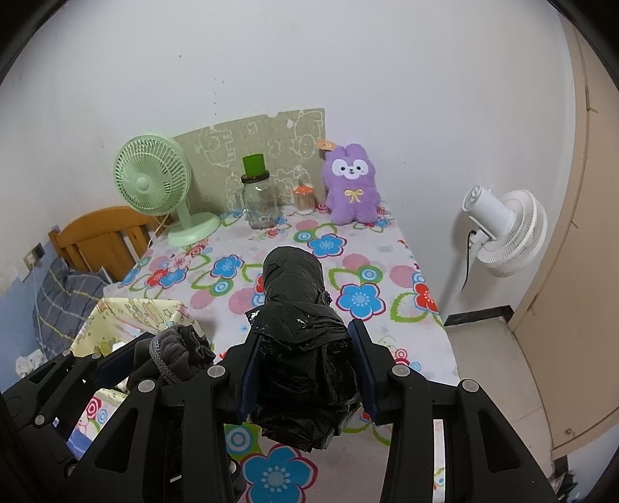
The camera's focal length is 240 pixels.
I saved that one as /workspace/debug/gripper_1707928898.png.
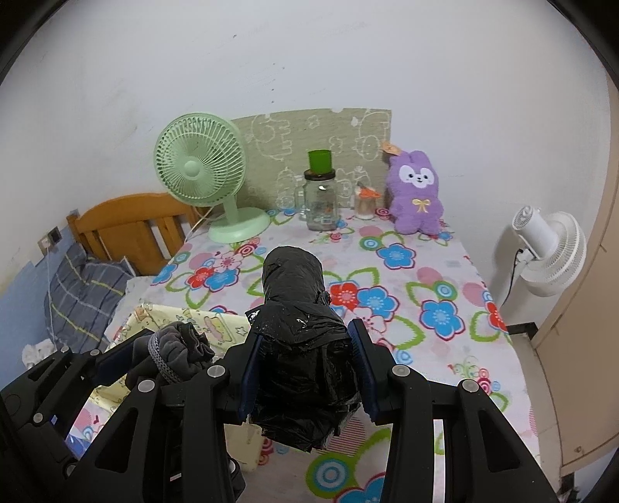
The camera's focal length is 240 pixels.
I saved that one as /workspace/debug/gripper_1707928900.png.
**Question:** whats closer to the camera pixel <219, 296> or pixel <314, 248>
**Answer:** pixel <219, 296>

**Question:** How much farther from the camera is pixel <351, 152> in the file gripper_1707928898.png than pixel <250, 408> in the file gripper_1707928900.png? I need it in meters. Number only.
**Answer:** 0.502

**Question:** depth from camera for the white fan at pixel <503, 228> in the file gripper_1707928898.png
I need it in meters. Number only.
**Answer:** 0.506

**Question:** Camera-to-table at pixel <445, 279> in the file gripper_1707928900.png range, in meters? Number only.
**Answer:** 0.400

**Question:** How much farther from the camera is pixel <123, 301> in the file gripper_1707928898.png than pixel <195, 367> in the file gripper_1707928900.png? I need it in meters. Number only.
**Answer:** 0.188

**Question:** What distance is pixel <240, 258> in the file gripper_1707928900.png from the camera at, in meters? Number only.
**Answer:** 0.512

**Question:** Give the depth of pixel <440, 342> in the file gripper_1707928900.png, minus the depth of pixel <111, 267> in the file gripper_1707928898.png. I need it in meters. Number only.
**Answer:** -0.561

